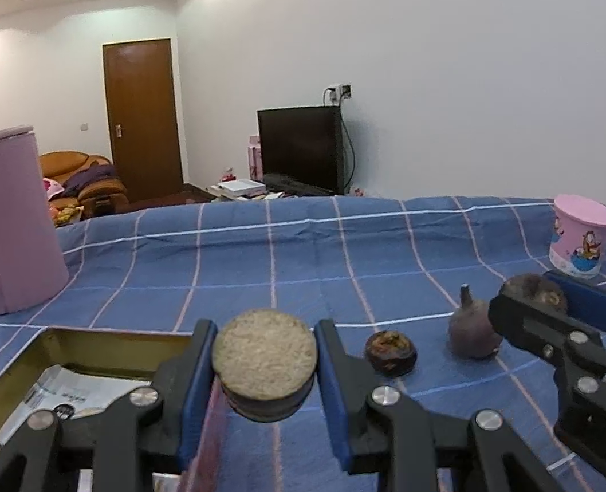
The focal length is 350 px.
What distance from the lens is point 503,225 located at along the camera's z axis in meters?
0.437

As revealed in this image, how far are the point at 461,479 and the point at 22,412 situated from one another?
26.4 centimetres

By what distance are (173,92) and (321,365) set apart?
4.635m

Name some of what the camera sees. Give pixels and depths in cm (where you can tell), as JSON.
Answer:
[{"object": "pink cartoon-printed cup", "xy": [583, 235]}, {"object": "stem", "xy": [475, 327], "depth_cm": 23.7}]

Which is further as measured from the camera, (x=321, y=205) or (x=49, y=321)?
(x=321, y=205)

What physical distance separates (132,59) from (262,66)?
2.414m

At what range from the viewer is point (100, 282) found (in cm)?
38.3

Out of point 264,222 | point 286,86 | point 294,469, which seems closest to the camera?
point 294,469

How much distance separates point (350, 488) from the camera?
0.507ft

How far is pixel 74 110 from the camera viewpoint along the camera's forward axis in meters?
3.253

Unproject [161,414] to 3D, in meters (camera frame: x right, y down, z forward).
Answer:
(-0.033, 0.041, 0.072)

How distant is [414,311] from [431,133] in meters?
1.207

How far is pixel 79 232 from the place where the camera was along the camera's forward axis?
0.440 m

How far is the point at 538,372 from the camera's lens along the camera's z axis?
218mm

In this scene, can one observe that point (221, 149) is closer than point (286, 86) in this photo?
No

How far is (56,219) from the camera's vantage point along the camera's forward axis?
1696mm

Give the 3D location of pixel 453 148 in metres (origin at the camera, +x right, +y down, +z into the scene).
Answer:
(0.600, -0.377, 1.249)

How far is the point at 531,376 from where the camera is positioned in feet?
0.711
